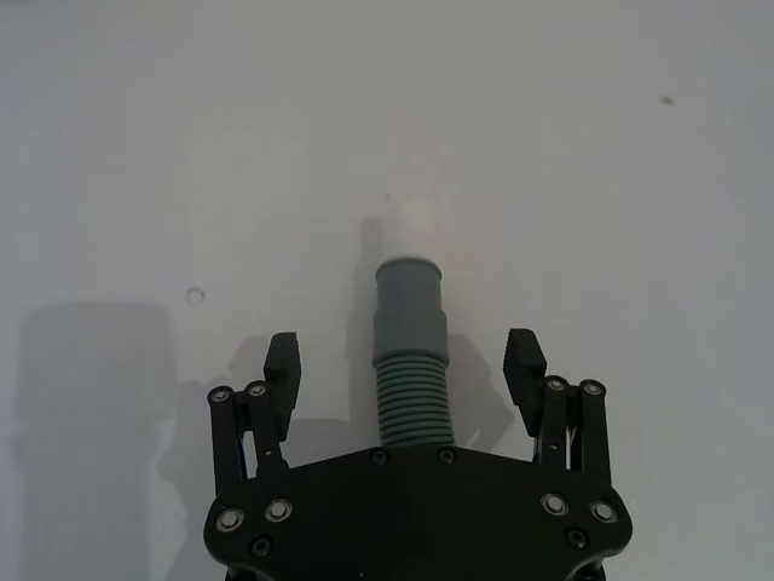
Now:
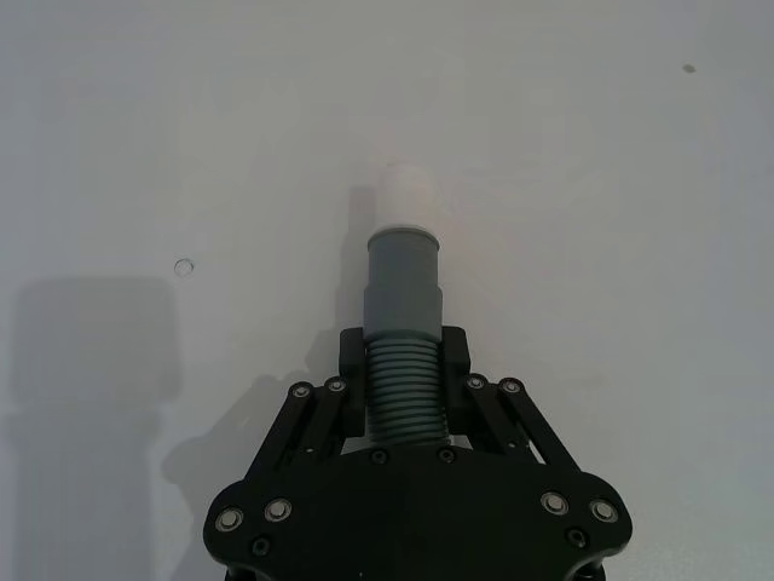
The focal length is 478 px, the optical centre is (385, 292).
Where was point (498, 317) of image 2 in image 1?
[494, 346]
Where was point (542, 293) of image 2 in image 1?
[533, 323]
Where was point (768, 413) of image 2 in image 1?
[742, 430]
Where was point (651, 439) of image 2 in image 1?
[635, 455]
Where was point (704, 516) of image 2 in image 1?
[685, 524]
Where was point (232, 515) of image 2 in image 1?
on the gripper
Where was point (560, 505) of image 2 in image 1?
on the gripper
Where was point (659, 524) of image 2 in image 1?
[644, 532]
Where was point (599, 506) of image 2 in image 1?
on the gripper
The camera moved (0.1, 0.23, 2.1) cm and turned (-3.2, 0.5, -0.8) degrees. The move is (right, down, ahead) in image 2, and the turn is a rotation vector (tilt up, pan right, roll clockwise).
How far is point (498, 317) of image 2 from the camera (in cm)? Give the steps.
Match in image 1: (494, 346)
Lens distortion: small
Corrected for the turn = (494, 346) rotated by (3.2, -0.5, 0.8) degrees = (489, 321)
Parallax in x = 489 - 498 = -9 px, too small to triangulate
Depth by eye: about 17.2 cm
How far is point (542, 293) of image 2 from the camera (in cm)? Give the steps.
Match in image 1: (533, 323)
Lens distortion: small
Corrected for the turn = (533, 323) rotated by (3.2, -0.5, 0.8) degrees = (528, 298)
Parallax in x = 528 - 542 = -14 px
Pixels from centre = 528 - 385 = 143 px
Depth = (focal length * move right - pixels from centre * move ahead) / parallax = (478 * 0.1 - 143 * 2.1) / (-14) = (47.8 - 300.3) / (-14) = -252.5 / (-14) = 18.0 cm
